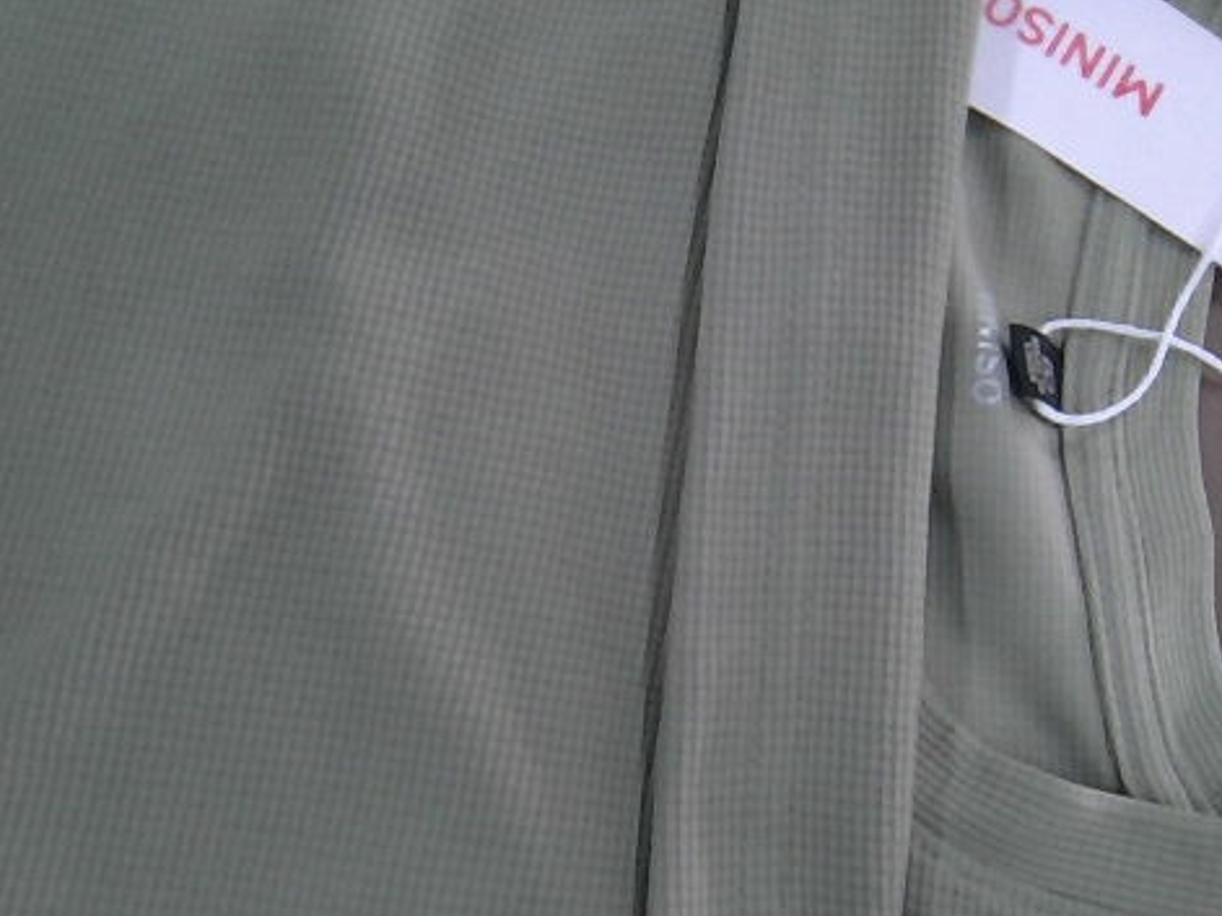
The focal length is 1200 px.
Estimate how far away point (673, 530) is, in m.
0.20
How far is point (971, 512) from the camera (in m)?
0.21
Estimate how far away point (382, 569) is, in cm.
19.6
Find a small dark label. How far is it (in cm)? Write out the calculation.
Location: (1033, 356)
Edge pixels: (1035, 330), (1035, 398)
Size in the image = 398 - 330 = 68 px
Physical size ≈ 1.3 cm
Distance = focal length * physical size / size in the image = 1200 * 1.3 / 68 = 22.9 cm
